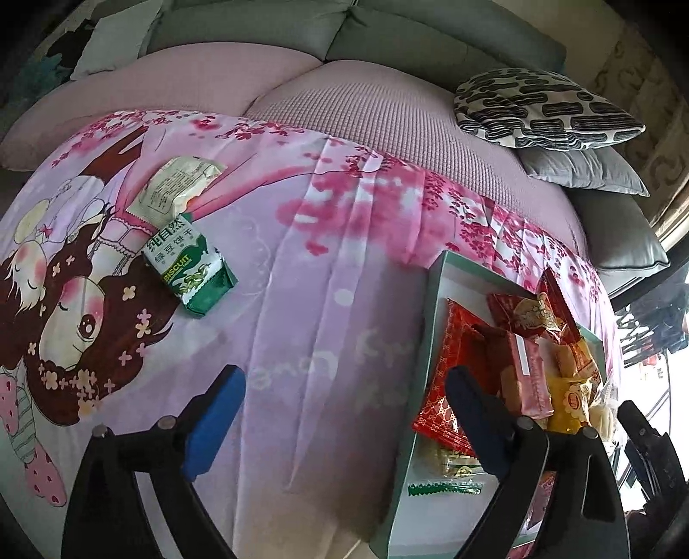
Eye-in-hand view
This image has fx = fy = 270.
| distance between the spot at column 289, row 332 and the green-rimmed box seen at column 431, row 308 (centimeters) | 10.0 |
| the spot at column 295, row 110 to the spot at column 277, row 94 dist (centimeters) | 8.6 |
| 3D distance between the pink cartoon blanket seen at column 302, row 300 and the spot at column 273, row 319 (centimeters) | 2.5 |
| distance from camera to the green biscuit pack (centimeters) | 14.5 |
| pale packet visible | yes |
